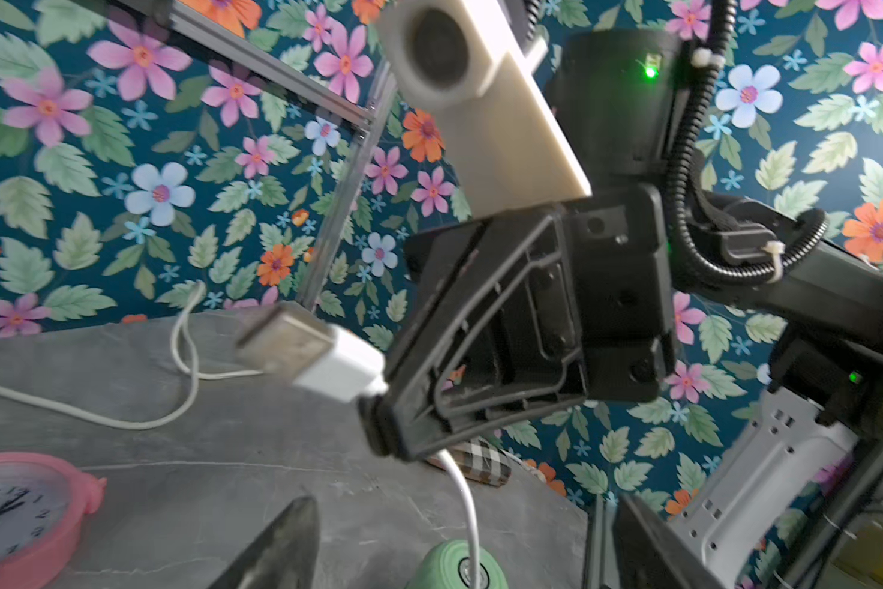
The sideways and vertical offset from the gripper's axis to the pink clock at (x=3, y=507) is 343 mm to the left and 177 mm down.
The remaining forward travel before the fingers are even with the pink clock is 131 mm.
